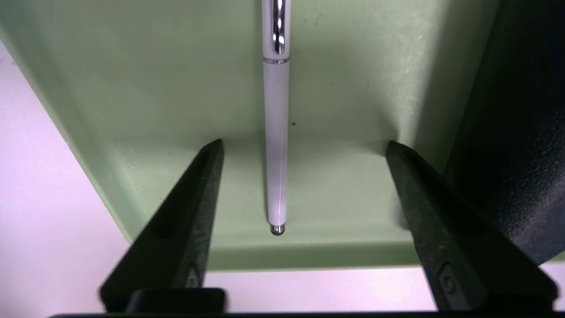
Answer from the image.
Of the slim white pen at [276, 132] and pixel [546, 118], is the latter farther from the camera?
nope
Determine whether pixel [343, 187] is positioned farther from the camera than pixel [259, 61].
yep
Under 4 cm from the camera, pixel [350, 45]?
nope
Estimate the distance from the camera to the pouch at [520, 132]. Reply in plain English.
Measured from the camera, the pouch at [520, 132] is 8.3 cm away.
